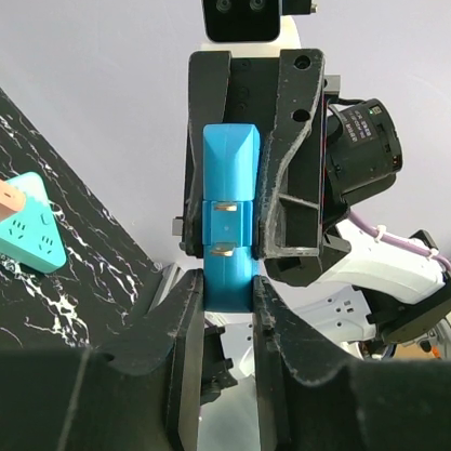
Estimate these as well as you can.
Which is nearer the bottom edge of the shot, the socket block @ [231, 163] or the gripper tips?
the gripper tips
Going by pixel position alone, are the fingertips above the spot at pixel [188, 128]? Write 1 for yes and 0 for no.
0
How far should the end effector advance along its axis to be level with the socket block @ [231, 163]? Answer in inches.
0.8 in
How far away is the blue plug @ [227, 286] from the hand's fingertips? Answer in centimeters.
1.3 cm
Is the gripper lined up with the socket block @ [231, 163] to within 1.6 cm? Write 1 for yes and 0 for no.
0
